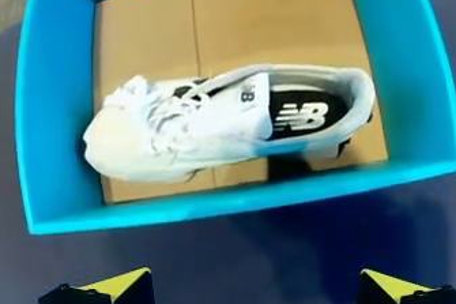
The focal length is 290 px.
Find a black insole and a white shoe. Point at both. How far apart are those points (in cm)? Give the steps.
Black insole: pixel (300, 113), depth ≈ 28.1 cm
White shoe: pixel (164, 131), depth ≈ 23.7 cm
Offset in the image plane ≈ 12.5 cm
Depth offset = 28.1 - 23.7 = 4.4 cm
Total distance = √(offset in the image plane² + depth offset²) = √(12.5² + 4.4²) = 13.3 cm
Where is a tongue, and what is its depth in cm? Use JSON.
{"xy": [240, 107], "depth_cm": 21.2}
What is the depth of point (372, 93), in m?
0.21
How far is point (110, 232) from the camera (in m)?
0.33
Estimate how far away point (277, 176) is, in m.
0.33
